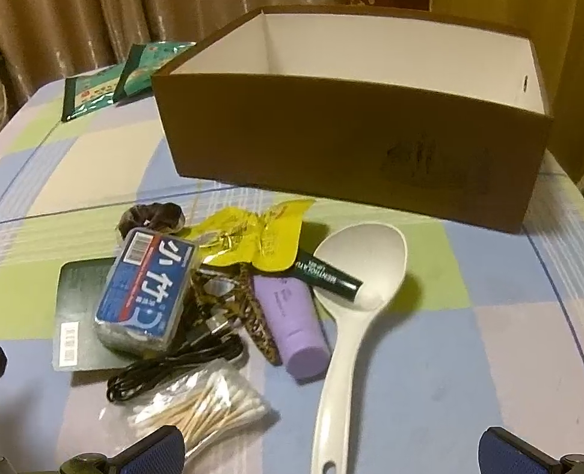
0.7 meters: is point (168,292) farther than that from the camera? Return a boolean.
false
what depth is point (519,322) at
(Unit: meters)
0.289 meters
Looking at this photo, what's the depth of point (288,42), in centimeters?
56.4 centimeters
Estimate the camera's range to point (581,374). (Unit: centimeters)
24.9 centimeters
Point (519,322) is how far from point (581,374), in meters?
0.060 meters
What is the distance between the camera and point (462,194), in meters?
0.348 meters
